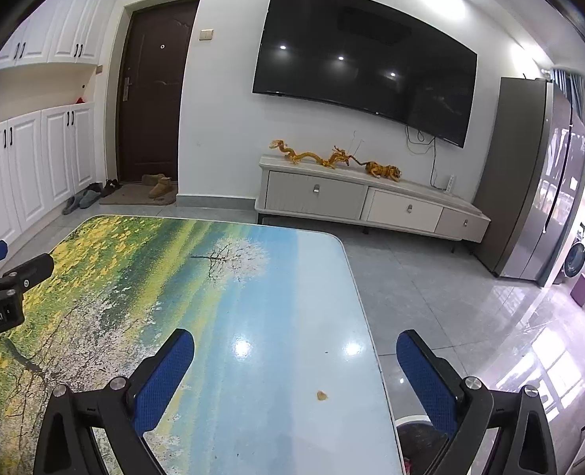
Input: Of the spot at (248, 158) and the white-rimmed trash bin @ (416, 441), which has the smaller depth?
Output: the white-rimmed trash bin @ (416, 441)
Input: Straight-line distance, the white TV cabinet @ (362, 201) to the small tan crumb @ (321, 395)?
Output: around 1.33 meters
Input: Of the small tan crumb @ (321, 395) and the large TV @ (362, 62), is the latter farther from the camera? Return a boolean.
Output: true
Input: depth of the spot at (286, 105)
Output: around 1.37 meters
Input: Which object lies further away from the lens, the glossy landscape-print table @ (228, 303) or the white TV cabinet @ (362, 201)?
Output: the white TV cabinet
